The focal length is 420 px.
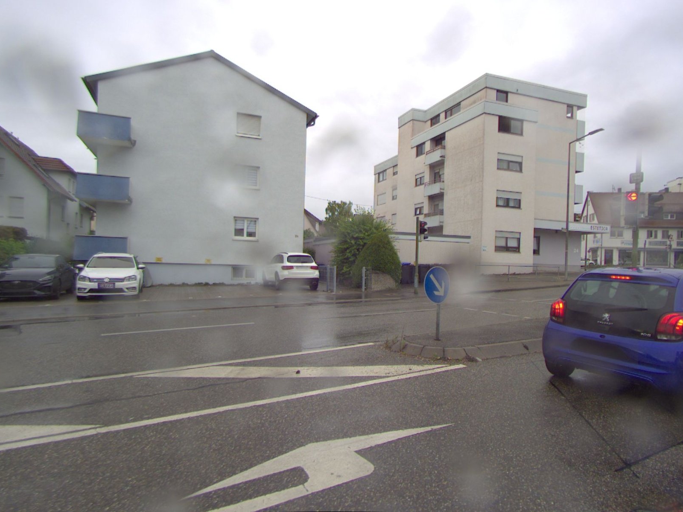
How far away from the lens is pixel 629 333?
455 centimetres

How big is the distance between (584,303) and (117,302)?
1237 cm

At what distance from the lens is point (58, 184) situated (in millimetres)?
37411

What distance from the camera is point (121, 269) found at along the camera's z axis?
13.3 meters

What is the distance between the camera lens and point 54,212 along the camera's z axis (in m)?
34.7

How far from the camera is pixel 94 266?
13.4 meters

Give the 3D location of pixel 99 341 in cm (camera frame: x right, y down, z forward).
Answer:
(-719, 243, 1238)

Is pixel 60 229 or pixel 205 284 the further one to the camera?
pixel 60 229

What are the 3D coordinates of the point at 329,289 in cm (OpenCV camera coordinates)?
(-51, 137, 1815)

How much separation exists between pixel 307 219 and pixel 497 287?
164ft

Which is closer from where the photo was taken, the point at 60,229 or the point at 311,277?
the point at 311,277

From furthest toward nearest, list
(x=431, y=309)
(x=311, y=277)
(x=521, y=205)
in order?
(x=521, y=205) > (x=311, y=277) > (x=431, y=309)

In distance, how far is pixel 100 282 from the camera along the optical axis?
1248cm

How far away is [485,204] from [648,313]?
29.1 meters

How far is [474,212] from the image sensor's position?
3250cm

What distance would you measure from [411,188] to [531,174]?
11.4 meters

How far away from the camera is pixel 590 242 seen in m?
74.1

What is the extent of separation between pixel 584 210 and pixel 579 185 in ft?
149

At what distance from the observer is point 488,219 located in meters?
32.2

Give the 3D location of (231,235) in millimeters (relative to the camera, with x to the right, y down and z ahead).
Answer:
(-5749, -1038, 21932)

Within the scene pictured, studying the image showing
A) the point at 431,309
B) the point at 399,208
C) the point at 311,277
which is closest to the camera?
the point at 431,309

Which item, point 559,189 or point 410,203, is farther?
point 410,203

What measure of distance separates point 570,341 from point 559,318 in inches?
12.6
